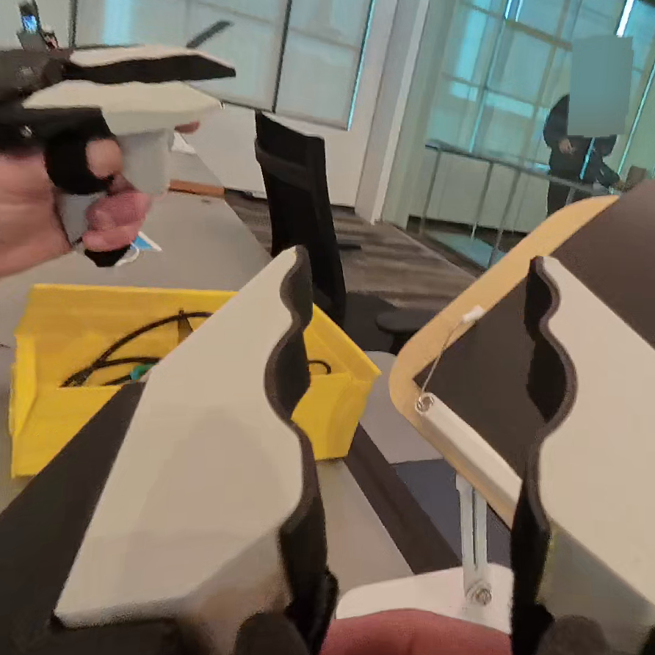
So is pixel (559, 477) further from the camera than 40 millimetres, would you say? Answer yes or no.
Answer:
yes
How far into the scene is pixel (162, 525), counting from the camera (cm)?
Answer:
around 7.5 centimetres
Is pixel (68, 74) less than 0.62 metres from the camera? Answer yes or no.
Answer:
yes
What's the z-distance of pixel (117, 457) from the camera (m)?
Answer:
around 0.085 metres
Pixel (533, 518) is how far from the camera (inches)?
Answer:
around 2.7 inches
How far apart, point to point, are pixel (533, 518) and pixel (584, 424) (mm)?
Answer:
around 18 millimetres
